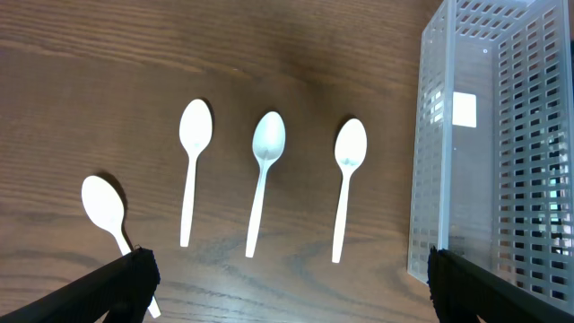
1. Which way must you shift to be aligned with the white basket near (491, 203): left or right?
Right
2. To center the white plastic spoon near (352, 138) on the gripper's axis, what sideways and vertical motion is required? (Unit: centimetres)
Right 7.5cm and down 5.6cm
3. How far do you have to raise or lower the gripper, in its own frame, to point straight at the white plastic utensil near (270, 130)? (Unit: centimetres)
Down 4.5cm
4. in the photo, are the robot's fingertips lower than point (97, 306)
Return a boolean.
False
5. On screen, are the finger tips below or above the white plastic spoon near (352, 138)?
Below
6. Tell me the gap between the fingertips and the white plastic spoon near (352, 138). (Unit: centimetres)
26.9cm
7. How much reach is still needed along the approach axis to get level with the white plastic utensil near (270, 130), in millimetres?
250mm
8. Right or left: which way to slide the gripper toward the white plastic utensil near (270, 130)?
Left
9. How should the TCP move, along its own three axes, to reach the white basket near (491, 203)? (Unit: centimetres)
Right 24.8cm, down 12.9cm and forward 22.6cm
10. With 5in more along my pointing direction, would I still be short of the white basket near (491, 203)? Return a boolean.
True
